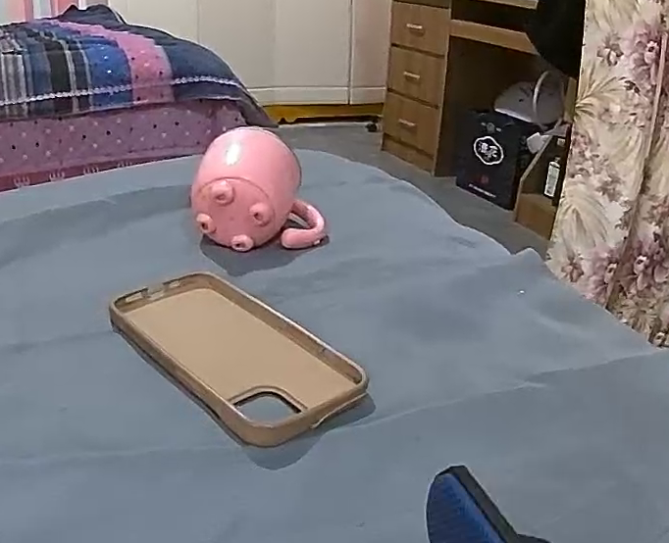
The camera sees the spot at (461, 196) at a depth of 218.3 centimetres.
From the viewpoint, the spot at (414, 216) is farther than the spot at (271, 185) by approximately 9.2 centimetres.
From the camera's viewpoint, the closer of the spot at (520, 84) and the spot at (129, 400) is the spot at (129, 400).
